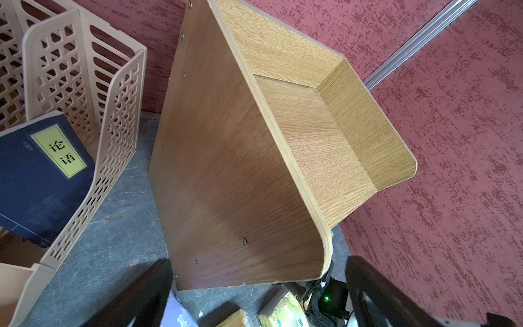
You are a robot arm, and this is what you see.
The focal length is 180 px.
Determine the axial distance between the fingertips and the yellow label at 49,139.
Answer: approx. 184 millimeters
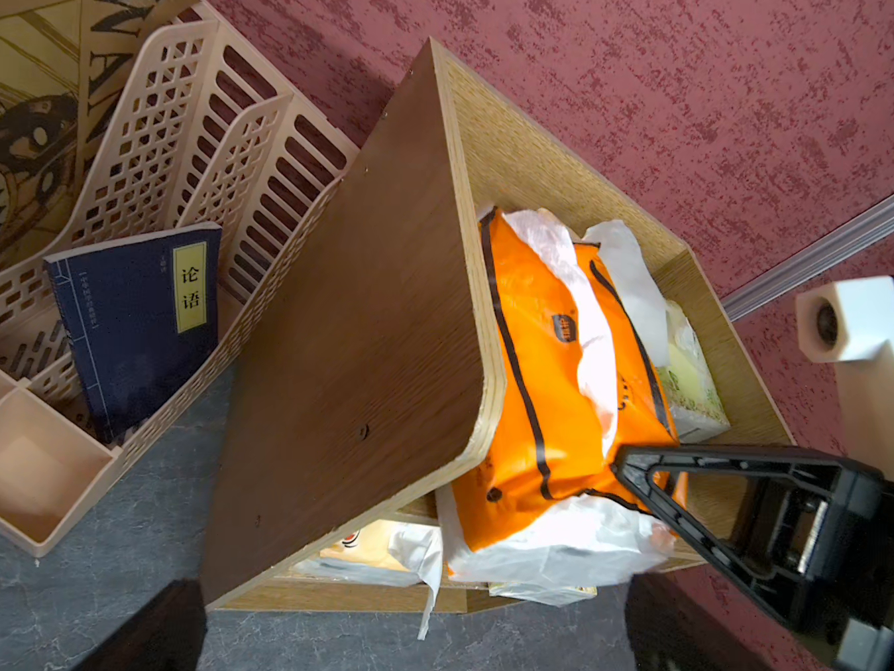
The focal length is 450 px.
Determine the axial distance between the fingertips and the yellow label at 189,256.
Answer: approx. 327 millimeters
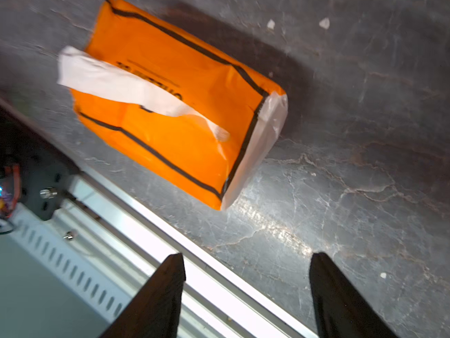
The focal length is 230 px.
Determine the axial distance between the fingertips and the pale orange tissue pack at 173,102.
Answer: approx. 72 millimeters
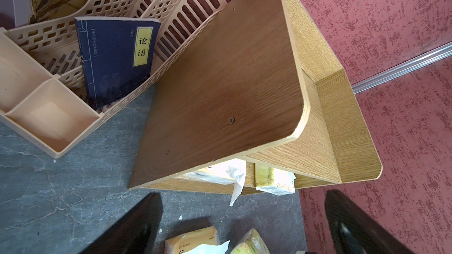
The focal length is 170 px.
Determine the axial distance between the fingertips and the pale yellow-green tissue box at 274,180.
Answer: approx. 189 millimeters
